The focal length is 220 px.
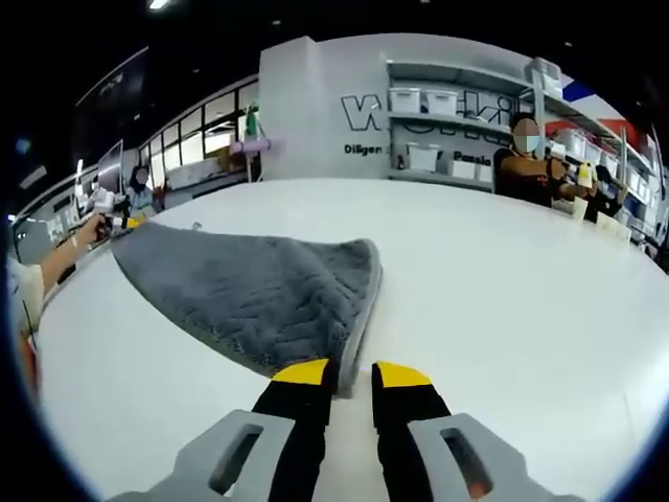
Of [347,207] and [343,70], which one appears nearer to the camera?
[347,207]

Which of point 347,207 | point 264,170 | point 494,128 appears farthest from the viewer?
point 264,170

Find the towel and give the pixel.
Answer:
(251, 293)

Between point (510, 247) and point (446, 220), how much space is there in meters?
0.145

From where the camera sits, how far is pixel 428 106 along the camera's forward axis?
149.4 centimetres

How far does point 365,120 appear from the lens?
221.7cm

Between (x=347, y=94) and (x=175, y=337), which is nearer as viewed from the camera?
(x=175, y=337)

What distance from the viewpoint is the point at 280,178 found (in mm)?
2700

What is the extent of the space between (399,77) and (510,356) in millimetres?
2691

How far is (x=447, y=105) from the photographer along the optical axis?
55.44 inches

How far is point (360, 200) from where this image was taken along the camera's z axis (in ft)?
1.798

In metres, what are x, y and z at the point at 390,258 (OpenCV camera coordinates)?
(0.052, -0.003, 0.265)

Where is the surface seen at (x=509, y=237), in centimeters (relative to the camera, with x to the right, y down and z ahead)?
(30.1, -4.3, 32.8)

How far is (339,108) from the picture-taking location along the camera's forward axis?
2.201 m

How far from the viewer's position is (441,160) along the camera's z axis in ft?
7.137

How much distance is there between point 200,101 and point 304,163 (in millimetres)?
3113

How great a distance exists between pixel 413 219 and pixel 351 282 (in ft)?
0.894

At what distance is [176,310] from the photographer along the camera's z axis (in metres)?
0.166
